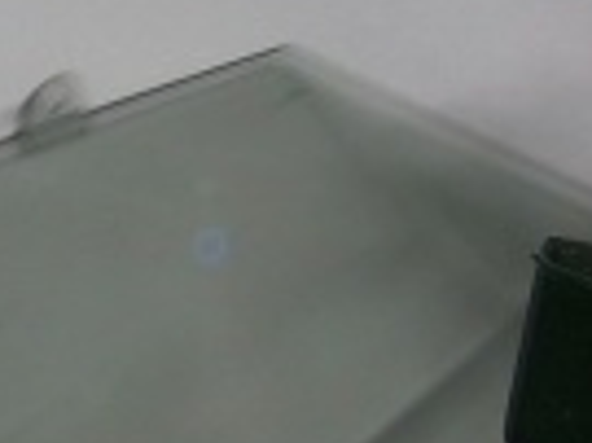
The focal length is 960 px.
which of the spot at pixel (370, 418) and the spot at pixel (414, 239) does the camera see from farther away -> spot at pixel (414, 239)
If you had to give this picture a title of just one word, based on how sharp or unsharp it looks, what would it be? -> Blurry
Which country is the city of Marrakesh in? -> Marrakesh is in Morocco.
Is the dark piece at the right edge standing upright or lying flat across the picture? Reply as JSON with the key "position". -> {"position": "upright"}
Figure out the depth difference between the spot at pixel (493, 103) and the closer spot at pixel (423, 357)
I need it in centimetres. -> 10.2
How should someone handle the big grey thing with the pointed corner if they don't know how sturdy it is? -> Hold it gently by its edges and avoid pressing on the middle.
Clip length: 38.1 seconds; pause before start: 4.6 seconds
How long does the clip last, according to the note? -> The clip lasts 38.1 seconds.
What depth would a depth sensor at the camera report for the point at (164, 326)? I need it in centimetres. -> 20.2
